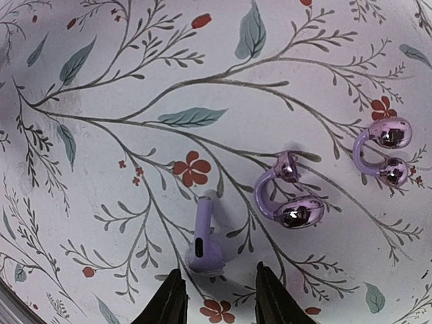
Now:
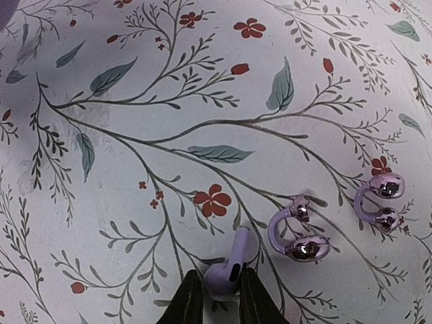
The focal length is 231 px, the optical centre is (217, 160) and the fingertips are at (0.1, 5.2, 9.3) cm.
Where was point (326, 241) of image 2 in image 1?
[318, 204]
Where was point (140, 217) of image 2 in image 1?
[126, 196]
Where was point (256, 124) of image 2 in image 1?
[226, 78]
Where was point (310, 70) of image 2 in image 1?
[283, 6]
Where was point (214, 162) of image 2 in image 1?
[186, 128]
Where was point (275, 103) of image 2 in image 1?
[245, 51]
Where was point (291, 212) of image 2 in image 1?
[275, 173]
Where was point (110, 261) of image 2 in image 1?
[109, 243]
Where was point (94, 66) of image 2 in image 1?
[59, 56]
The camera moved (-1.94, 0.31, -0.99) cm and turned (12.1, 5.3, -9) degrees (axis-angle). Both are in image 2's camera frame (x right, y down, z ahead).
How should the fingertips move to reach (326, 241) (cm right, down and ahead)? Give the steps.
Match in image 1: (318, 204)
Lens distortion: too large to triangulate
Estimated depth ≈ 8.2 cm
Right of the camera ≈ 4.4 cm
Down from the camera ≈ 3.2 cm
From the fingertips = (right, down, depth) - fingertips = (4.4, 3.2, 8.2) - (0.1, 5.2, 9.3) = (4.3, -2.0, -1.1) cm
If I closed now, would that point be between the fingertips? no
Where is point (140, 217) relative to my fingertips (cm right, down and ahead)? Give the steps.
Match in image 1: (126, 196)
Lens distortion: small
With the camera's turn undone = (126, 196) rotated by (-12.1, -5.3, 9) degrees = (86, 233)
Disparity in x = 86 - 140 = -54 px
Pixels from centre = 86 - 217 = -131 px
Depth = (focal length × move right - pixels from centre × move ahead) / disparity = (231 × (-1.94) - (-131) × (-0.99)) / (-54) = (-448.14 - 129.69) / (-54) = -577.83 / (-54) = 10.7 cm
Right of the camera ≈ -3.8 cm
Down from the camera ≈ 2.8 cm
From the fingertips = (right, down, depth) - fingertips = (-3.8, 2.8, 10.7) - (0.1, 5.2, 9.3) = (-3.9, -2.4, 1.4) cm
If I closed now, would that point be between the fingertips? no
